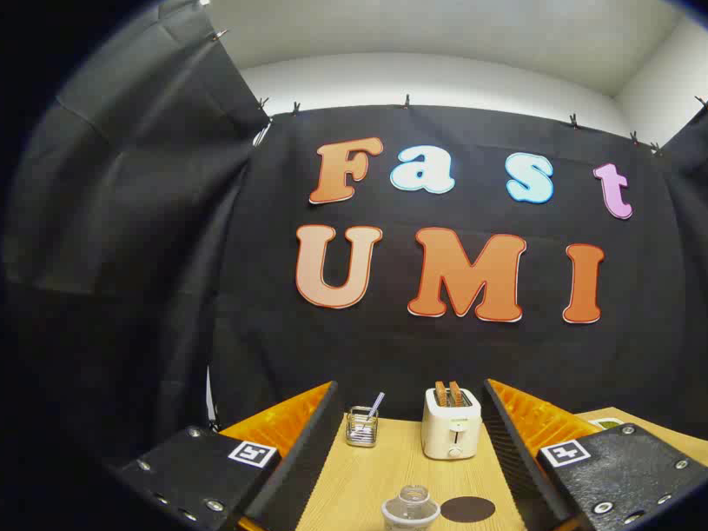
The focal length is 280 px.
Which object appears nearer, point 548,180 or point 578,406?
point 578,406

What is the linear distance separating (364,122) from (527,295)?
980 mm

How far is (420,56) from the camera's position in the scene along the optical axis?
61.94 inches

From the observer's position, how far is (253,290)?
2.972ft

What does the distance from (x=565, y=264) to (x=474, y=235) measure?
0.314 meters

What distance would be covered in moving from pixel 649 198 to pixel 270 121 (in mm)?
1804

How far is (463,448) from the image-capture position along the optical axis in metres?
0.420

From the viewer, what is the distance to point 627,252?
25.79 inches

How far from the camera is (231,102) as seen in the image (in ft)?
2.964

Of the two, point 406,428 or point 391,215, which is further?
point 391,215

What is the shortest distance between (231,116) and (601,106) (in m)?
2.510

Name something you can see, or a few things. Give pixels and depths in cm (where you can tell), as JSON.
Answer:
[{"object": "bottle", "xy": [409, 523]}, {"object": "small holder", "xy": [361, 427], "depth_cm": 53.8}]

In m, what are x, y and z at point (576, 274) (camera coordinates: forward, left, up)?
(0.683, -0.677, -0.031)

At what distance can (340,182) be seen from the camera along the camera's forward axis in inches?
37.55

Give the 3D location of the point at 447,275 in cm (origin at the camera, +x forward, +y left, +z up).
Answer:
(75.3, -25.7, -3.3)

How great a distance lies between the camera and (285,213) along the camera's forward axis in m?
0.966

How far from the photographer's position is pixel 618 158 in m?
0.762
